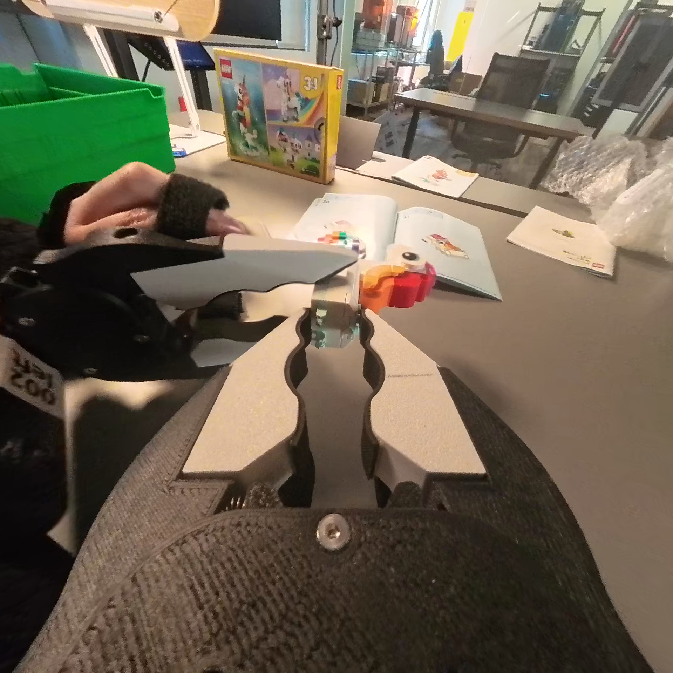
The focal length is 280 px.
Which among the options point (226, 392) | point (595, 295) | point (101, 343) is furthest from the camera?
point (595, 295)

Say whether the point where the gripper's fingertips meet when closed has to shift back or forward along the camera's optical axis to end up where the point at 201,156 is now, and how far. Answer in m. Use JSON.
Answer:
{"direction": "forward", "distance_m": 0.359}

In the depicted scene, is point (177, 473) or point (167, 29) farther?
point (167, 29)

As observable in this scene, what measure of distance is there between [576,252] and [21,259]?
545 mm

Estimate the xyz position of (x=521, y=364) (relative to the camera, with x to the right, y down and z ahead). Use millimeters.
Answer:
(155, 24, 237)

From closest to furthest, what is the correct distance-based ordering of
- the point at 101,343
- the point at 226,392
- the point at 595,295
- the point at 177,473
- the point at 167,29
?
the point at 177,473 < the point at 226,392 < the point at 101,343 < the point at 595,295 < the point at 167,29

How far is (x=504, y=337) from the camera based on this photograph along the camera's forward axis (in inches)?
10.14

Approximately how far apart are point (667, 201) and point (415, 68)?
648.3cm

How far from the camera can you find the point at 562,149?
2.057 meters

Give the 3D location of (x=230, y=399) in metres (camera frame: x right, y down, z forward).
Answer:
(-0.031, 0.018, 0.082)

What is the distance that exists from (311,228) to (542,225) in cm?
36.3

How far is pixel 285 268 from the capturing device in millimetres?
132

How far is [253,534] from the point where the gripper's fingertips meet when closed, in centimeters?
11.5

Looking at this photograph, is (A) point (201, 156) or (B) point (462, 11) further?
(B) point (462, 11)

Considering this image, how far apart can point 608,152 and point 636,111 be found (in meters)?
1.573

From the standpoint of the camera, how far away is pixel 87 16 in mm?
431

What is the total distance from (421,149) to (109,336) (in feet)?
15.201

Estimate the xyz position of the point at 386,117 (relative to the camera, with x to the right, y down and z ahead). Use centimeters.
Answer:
(37.1, -162.5, 209.6)

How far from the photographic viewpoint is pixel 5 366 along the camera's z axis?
0.115m

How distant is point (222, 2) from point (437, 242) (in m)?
2.005

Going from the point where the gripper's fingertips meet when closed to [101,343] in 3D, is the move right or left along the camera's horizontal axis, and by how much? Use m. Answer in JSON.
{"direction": "left", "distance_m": 0.117}

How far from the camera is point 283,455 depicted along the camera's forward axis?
69 millimetres

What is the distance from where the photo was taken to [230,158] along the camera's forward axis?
0.515 meters

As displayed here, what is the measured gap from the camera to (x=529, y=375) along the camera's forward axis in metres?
0.230

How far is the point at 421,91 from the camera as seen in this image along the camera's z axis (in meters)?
2.215

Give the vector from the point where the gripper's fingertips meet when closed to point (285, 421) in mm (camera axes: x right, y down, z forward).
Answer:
(-13, 36, -77)

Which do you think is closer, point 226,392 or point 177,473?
point 177,473
